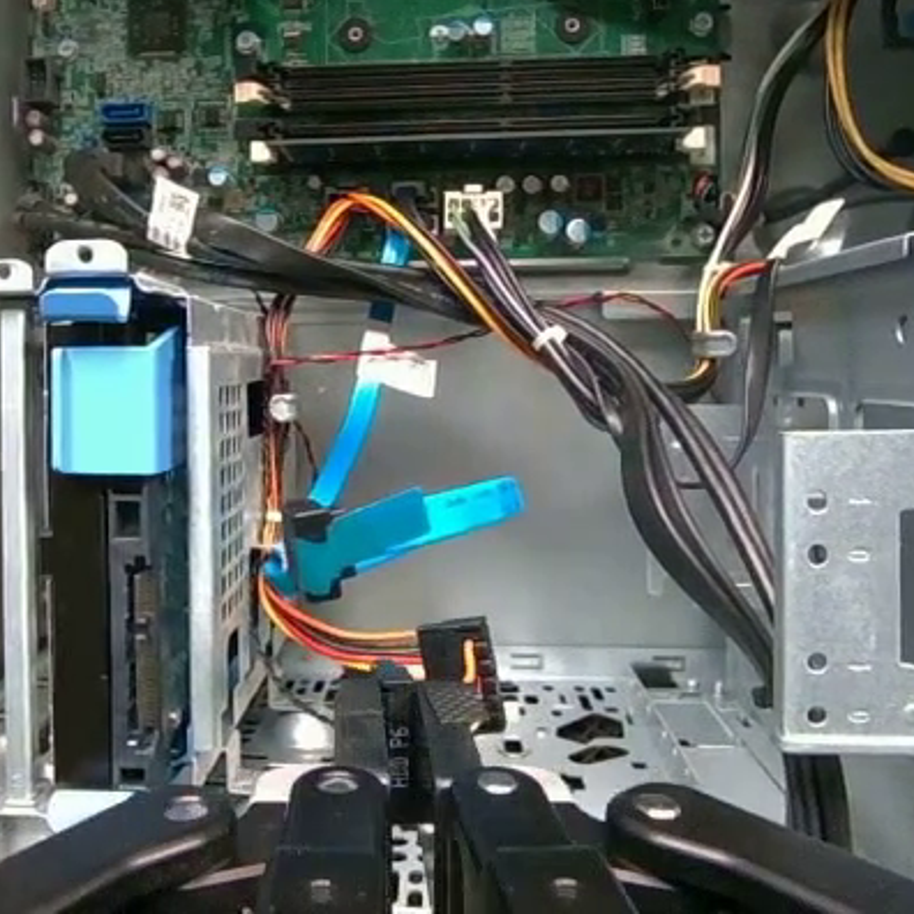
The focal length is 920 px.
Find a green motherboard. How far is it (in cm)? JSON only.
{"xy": [377, 26], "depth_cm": 32.1}
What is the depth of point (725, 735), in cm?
28.4
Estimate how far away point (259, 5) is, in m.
0.326
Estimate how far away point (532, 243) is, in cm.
31.6
